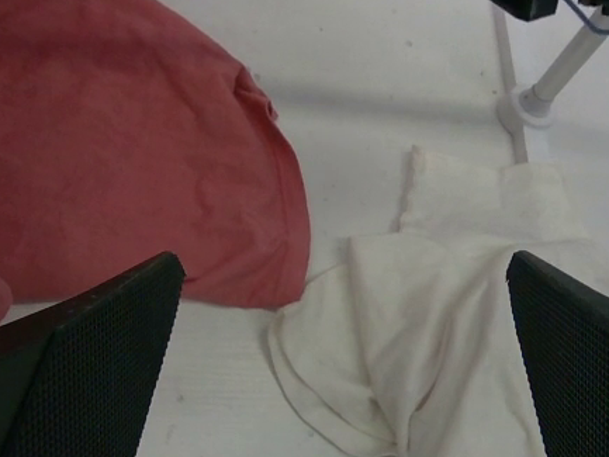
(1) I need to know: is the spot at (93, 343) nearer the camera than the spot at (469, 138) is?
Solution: Yes
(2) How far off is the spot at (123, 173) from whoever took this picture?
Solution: About 17.1 in
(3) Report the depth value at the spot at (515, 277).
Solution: About 5.3 in
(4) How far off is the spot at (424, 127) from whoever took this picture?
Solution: About 21.1 in
